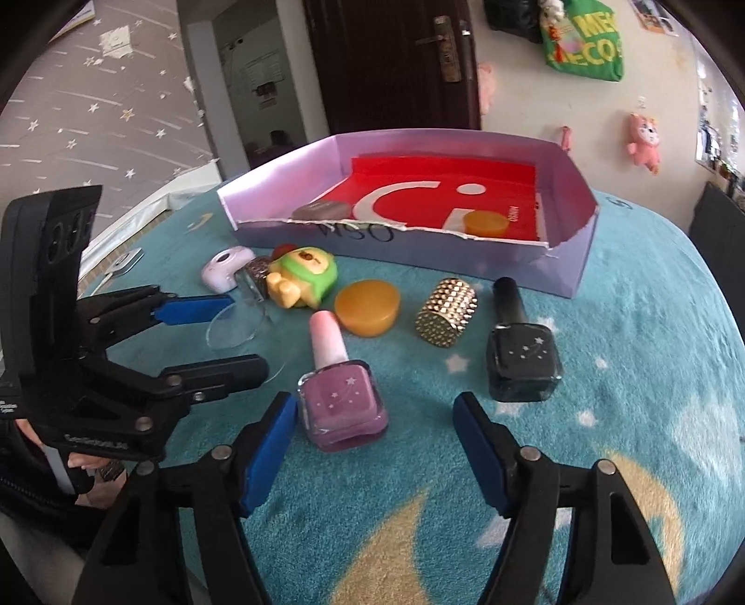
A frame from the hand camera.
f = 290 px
(1) left or right: which way does the purple nail polish bottle go to reach the orange disc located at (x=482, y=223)?
[A] left
[B] right
Solution: B
(2) With respect to the camera, is the purple nail polish bottle moved farther or closer when it's brought to the orange disc?
[A] closer
[B] farther
Solution: B
(3) Tell me the move, in the camera's own directions (left/right, up/down, forward/back), that brings the orange disc located at (x=482, y=223) to where the teal patterned cloth located at (x=391, y=520) is.
[A] 7.5 centimeters to the right, 15.0 centimeters down, 10.4 centimeters back
[B] 7.5 centimeters to the left, 15.0 centimeters down, 10.4 centimeters back
[C] 7.5 centimeters to the right, 15.0 centimeters up, 10.4 centimeters back
[D] 7.5 centimeters to the left, 15.0 centimeters up, 10.4 centimeters back
Solution: B
